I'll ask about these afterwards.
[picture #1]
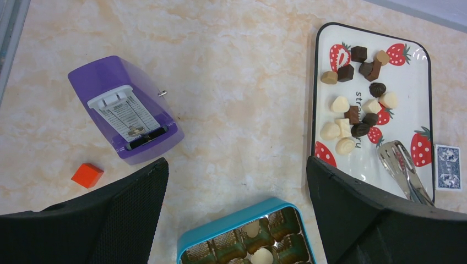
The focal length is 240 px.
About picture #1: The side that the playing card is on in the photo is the right.
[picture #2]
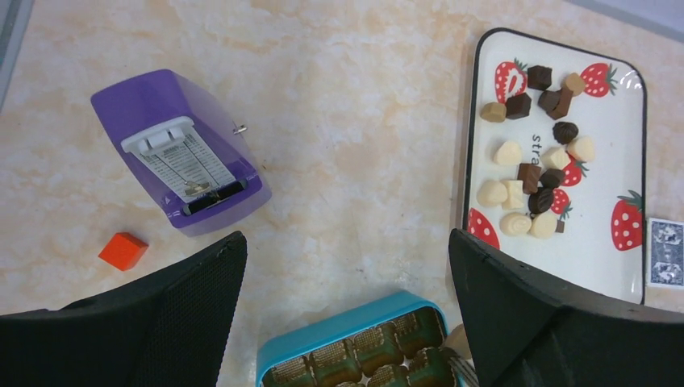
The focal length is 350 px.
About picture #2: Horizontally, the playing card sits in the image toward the right.
